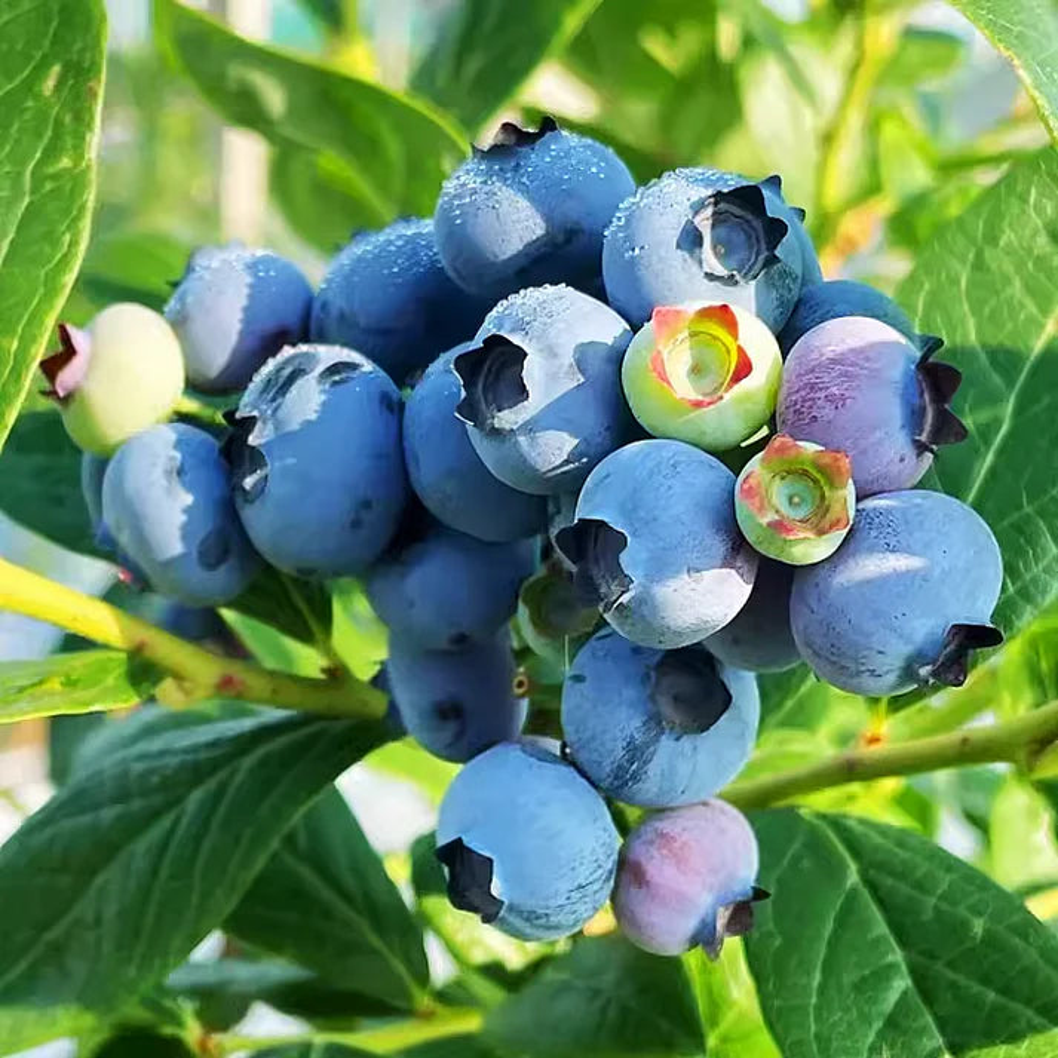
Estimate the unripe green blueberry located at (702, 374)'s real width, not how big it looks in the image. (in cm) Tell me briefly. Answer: 1.1 cm wide.
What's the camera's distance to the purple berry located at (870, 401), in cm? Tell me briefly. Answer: Roughly 15.8 cm from the viewpoint.
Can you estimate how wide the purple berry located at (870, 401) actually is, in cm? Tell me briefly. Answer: I'd put it at 1.2 cm.
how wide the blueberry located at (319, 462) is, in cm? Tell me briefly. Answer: 1.3 cm wide.
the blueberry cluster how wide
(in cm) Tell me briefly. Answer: Maybe 7.1 cm.
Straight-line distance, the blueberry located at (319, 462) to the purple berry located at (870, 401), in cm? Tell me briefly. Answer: I get 4.5 cm.
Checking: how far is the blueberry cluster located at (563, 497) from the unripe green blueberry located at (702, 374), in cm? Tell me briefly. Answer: Estimated: 1.6 cm.
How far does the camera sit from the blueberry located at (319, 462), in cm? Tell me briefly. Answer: Roughly 17.8 cm from the viewpoint.
